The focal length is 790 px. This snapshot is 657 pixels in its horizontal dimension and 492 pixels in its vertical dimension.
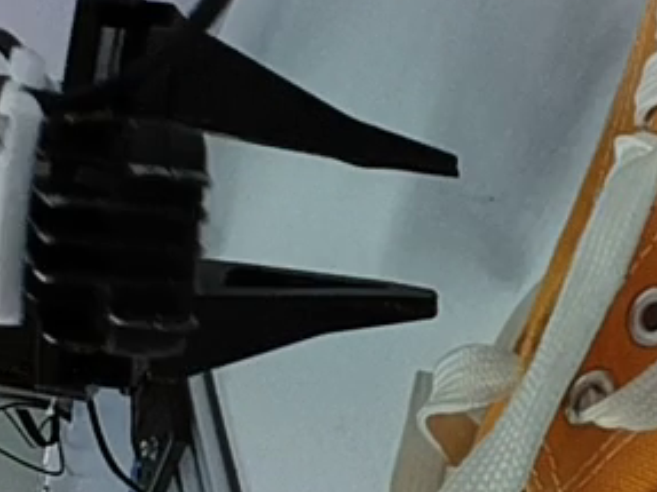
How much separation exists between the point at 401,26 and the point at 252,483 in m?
0.22

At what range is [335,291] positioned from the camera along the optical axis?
0.20 meters

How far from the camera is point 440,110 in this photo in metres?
0.28

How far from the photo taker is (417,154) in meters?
0.20

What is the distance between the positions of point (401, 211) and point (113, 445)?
14.93 inches

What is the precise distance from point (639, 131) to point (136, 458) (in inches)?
17.46

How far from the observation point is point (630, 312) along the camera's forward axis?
11.8cm

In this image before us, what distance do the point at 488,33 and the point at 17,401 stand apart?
0.66 meters

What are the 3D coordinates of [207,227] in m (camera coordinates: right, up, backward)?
(-0.077, 0.011, -0.496)

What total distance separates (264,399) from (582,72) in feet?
0.74

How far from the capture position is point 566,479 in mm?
122

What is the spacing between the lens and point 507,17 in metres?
0.25

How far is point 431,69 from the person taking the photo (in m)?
0.29

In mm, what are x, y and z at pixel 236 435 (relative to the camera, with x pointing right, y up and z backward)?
(-48, -97, -397)

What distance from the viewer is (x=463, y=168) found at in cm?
25.9

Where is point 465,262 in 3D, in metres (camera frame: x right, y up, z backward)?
(0.044, -0.005, -0.250)

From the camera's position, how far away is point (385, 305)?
203 mm
